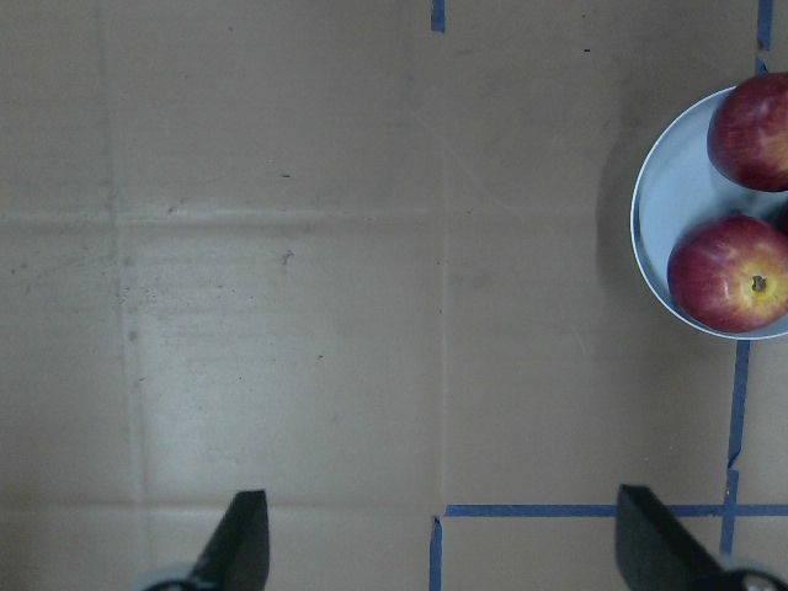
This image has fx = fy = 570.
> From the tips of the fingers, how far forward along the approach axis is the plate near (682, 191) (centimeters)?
28 cm.
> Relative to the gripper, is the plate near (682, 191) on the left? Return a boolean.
False
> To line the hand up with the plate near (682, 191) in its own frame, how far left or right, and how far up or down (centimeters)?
20 cm right / 11 cm up.
